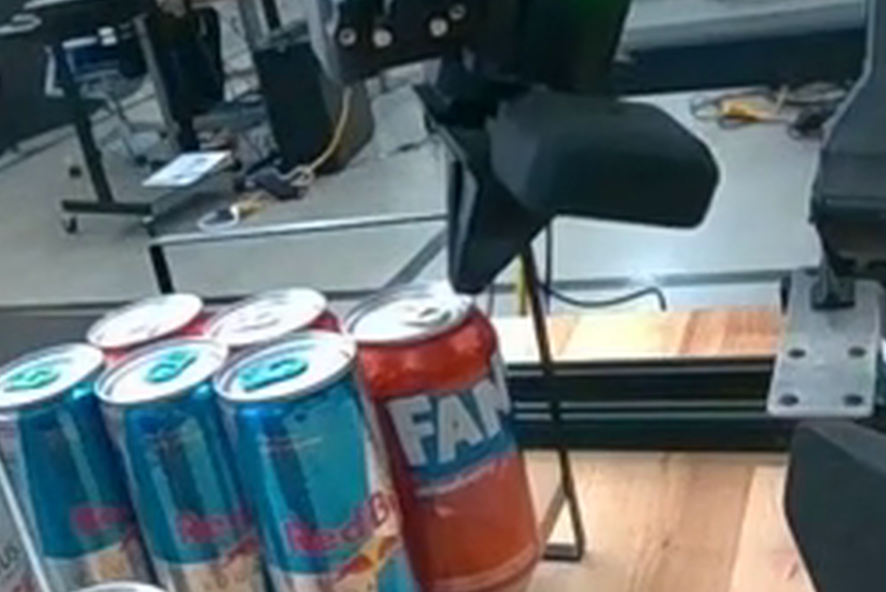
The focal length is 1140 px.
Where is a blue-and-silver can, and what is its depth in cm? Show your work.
Pixel: (267, 506)
Edge pixels: (263, 544), (398, 507)
Span in pixels = √((398 − 263)² + (544 − 507)²) = 140 px
Actual span ≈ 5.0 cm
Distance from the camera = focal length × actual span ÷ span in pixels = 1140 × 5.0 ÷ 140 = 40.7 cm
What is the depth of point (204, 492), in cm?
41.5
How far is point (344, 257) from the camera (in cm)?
363.2
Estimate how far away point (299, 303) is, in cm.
48.8
